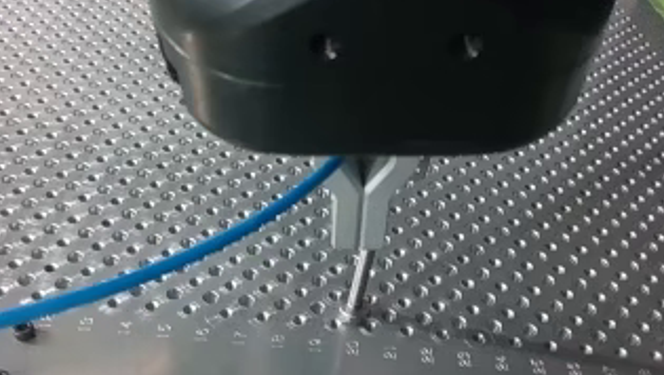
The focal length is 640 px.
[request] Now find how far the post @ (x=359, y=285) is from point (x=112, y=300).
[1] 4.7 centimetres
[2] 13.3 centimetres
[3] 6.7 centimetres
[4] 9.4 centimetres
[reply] 2
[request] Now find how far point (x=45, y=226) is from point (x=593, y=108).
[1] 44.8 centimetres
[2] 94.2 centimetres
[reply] 1
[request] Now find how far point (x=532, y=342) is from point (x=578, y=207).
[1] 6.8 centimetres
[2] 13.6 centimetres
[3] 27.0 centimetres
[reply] 2
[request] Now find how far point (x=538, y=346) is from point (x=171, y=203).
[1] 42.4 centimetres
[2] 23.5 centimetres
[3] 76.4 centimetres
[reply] 2
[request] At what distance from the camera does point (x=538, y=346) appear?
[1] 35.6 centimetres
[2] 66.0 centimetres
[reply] 1
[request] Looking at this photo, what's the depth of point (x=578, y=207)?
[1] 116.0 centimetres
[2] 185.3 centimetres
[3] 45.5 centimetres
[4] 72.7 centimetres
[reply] 3
